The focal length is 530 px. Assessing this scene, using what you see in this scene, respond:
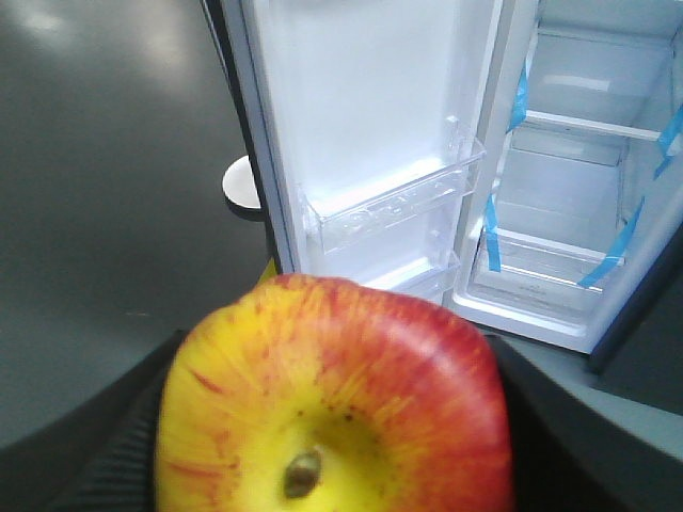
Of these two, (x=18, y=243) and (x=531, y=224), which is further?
(x=18, y=243)

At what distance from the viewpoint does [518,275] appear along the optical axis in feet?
4.181

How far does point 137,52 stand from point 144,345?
1.576 metres

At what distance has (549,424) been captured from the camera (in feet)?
0.254

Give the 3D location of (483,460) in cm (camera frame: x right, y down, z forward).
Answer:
(2.3, 3.5, 8.4)

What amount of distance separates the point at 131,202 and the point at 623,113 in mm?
1528

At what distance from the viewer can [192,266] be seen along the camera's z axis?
163.5 cm

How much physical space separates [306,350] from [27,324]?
1717 millimetres

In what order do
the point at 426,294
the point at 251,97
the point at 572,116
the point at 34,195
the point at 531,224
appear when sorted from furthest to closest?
the point at 34,195 → the point at 531,224 → the point at 572,116 → the point at 426,294 → the point at 251,97

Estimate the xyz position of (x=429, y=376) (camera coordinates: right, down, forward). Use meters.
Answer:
(0.015, 0.023, 0.088)

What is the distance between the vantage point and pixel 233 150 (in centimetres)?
197.4

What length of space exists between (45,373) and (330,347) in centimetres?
159.5

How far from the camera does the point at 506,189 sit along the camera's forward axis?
152.0 centimetres

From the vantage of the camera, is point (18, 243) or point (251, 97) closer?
point (251, 97)

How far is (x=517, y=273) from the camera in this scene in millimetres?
1266

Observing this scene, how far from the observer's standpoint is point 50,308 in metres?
1.565

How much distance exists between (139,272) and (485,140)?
3.914ft

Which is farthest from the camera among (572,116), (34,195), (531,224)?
(34,195)

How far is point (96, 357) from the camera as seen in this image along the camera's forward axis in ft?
4.765

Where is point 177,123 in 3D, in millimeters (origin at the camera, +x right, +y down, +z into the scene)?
(-647, -463, 2103)

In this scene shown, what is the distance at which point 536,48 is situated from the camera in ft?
4.085

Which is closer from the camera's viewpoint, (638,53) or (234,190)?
(638,53)

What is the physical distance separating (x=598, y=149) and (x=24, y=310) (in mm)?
1672
